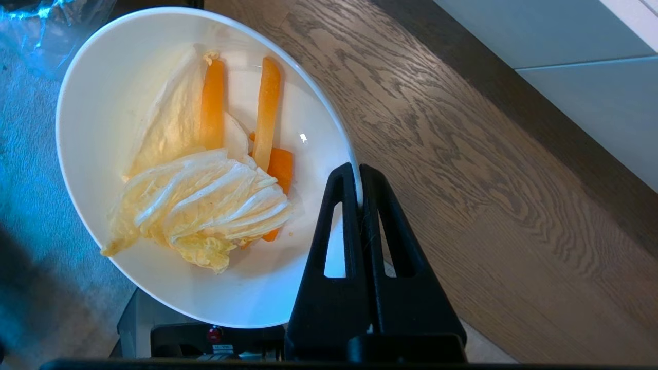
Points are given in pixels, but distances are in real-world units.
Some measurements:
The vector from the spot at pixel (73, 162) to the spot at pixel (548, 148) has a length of 81 cm.
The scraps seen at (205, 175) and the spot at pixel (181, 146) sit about 2 cm from each other.
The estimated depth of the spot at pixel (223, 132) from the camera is 15 cm.
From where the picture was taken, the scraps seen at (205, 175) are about 14 cm away.
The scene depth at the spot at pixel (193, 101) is 15 cm.
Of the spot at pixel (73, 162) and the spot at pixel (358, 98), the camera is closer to the spot at pixel (73, 162).
